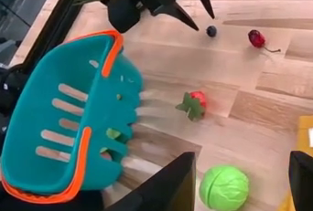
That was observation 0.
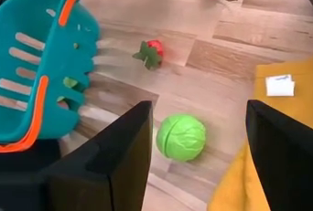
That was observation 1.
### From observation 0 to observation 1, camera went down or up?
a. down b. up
a

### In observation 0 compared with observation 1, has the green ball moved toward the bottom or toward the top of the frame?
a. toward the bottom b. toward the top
a

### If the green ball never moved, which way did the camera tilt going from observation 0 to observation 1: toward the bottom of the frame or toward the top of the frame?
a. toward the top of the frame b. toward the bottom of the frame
b

